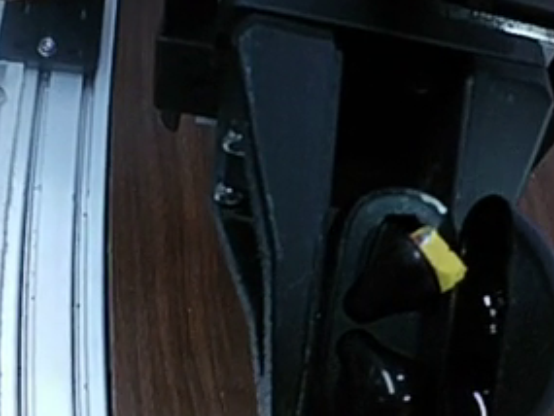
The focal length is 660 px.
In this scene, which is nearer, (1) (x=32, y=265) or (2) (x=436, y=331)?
(2) (x=436, y=331)

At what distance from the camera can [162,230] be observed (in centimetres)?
39.2

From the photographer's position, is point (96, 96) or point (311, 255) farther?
point (96, 96)

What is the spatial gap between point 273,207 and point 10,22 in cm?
35.8

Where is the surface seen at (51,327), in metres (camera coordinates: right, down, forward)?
(-0.124, 0.068, 0.348)

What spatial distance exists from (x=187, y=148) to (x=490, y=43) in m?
0.307

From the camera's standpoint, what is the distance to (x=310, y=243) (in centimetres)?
11.3

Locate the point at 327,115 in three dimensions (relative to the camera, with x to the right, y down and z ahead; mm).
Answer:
(9, -17, 118)

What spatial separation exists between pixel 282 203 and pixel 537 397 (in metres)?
0.053

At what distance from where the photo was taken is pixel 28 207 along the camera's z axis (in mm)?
370

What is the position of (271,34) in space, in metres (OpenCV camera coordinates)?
(-0.001, -0.033, 0.121)

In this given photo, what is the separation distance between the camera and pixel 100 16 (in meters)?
0.428

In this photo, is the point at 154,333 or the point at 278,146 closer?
the point at 278,146

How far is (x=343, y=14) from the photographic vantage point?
0.124 m

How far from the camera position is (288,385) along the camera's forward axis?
11.0cm

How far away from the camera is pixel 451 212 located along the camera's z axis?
115 mm

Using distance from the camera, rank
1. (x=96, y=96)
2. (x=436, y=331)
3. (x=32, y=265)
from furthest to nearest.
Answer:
(x=96, y=96) → (x=32, y=265) → (x=436, y=331)

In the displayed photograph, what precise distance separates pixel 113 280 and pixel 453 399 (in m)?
0.297

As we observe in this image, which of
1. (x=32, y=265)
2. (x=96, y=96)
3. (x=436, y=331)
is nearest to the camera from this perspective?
(x=436, y=331)

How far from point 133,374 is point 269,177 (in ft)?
0.880

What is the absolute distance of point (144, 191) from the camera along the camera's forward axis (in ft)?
1.306

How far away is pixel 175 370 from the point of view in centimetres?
36.1
